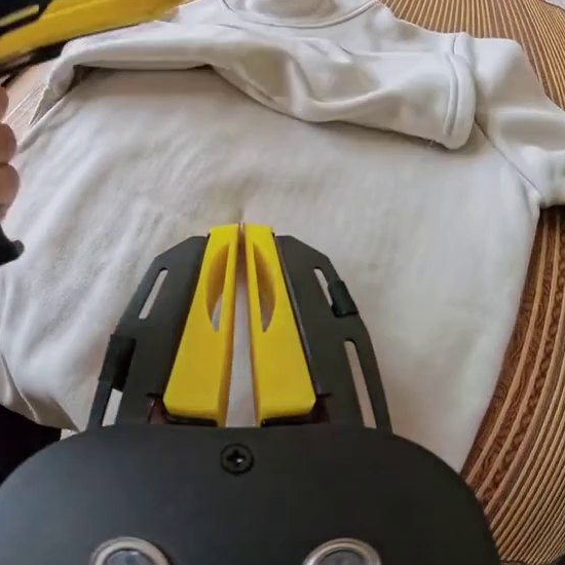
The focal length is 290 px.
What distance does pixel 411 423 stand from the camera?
0.146m

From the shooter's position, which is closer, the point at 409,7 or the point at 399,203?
the point at 399,203

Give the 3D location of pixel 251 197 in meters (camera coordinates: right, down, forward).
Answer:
(-0.021, -0.058, 0.190)

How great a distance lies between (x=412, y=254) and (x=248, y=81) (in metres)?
0.191

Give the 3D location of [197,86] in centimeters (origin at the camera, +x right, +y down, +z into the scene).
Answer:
(-7.7, -18.7, 22.6)

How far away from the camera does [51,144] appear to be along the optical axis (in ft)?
0.720

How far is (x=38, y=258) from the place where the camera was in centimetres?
18.3

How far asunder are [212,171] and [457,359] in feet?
0.674

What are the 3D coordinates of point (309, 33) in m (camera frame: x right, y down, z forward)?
(0.042, -0.269, 0.243)

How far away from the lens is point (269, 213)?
0.610 ft

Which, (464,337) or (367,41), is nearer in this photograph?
(464,337)

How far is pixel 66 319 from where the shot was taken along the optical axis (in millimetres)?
166

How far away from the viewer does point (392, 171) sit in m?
0.189

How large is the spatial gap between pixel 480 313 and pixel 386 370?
68 mm

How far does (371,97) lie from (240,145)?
4.30 inches

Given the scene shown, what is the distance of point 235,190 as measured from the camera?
0.192 meters

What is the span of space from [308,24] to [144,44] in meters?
0.189

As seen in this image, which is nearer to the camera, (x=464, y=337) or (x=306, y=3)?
(x=464, y=337)

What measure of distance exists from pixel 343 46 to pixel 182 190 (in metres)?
0.227

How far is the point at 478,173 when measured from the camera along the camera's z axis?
181 millimetres

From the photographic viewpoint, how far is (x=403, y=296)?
167mm
